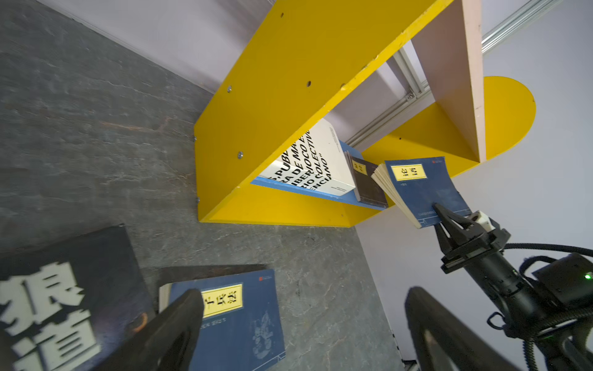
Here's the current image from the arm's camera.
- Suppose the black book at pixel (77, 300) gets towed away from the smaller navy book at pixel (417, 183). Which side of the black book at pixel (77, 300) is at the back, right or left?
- right
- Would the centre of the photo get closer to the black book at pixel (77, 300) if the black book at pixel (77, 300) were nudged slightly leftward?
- no
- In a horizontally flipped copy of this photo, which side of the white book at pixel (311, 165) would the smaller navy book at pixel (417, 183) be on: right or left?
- left
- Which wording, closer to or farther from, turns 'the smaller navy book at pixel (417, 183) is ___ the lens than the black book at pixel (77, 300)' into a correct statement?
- farther from
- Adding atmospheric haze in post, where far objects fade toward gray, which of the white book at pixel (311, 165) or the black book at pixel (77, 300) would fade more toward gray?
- the white book
